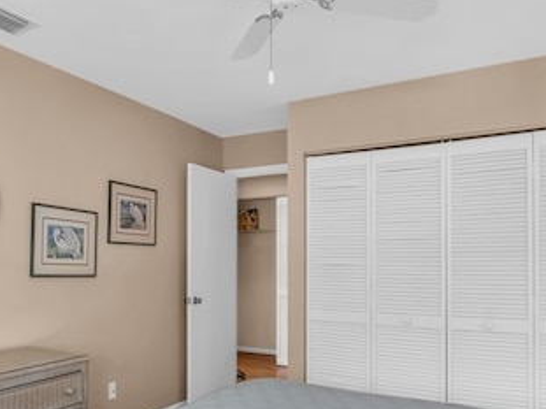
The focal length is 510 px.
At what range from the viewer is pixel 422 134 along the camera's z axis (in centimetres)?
358

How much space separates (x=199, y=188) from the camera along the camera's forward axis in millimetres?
4191

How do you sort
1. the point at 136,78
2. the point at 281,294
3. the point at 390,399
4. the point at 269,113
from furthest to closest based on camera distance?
the point at 281,294 → the point at 269,113 → the point at 136,78 → the point at 390,399

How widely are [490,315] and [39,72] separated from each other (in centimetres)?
315

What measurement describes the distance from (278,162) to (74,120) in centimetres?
197

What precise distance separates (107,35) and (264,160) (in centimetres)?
225

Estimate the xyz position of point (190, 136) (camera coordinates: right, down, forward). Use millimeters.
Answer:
(-746, -588, 4453)

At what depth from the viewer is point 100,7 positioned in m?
2.42

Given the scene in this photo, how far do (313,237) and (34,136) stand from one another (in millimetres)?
2050

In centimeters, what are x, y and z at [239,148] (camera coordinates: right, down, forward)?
(-35, -52, 491)

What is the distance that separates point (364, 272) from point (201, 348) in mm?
1490

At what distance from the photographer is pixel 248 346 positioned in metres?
6.87

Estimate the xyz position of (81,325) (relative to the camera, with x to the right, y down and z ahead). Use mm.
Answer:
(-1263, 796, 3119)

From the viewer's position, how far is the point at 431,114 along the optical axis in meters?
3.58

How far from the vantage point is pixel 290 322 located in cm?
376

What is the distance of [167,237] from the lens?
4.07m

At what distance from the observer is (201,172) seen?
423cm

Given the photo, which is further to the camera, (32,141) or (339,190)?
(339,190)

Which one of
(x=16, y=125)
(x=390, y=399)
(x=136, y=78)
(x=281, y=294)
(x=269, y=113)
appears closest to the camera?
(x=390, y=399)

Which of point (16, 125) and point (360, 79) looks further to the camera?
point (360, 79)

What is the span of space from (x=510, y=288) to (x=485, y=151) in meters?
0.87

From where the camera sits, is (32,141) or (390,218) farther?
(390,218)

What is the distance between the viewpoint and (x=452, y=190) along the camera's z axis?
3522mm
